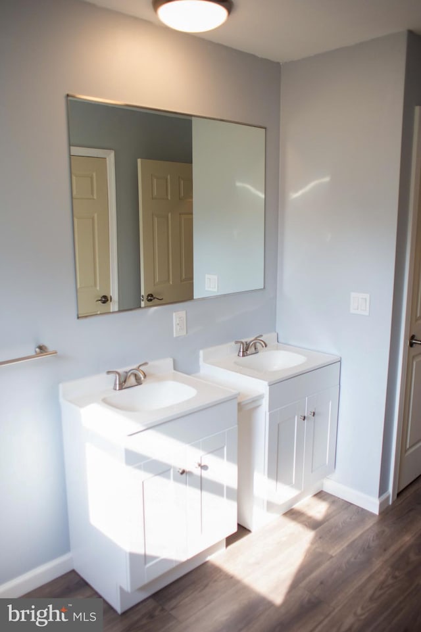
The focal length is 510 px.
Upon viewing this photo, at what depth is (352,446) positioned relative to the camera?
8.96 ft

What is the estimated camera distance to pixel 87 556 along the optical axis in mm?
2107

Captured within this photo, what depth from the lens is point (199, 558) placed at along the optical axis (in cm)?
225

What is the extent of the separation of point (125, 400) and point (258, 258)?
1.17 m

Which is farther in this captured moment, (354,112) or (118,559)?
(354,112)

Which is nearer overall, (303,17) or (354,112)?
(303,17)

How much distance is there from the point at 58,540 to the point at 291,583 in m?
1.00

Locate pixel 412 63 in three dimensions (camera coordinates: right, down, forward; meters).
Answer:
(0.92, -1.15, 2.33)

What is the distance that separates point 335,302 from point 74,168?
4.86 ft

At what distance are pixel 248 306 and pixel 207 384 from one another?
0.71 m

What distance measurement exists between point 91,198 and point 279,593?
70.2 inches

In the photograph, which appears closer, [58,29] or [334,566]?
[58,29]

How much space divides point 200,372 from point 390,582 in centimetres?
126

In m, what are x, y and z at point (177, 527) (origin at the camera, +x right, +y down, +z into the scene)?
(-0.13, 0.84, 2.04)

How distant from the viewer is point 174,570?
215 centimetres

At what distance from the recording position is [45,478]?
2.09 m

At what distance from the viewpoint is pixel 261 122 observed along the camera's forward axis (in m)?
2.73

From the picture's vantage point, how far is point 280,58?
2.68m

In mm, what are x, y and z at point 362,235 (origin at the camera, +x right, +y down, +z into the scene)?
(753, -399, 2551)

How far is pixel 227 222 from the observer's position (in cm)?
275

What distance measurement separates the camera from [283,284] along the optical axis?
297cm
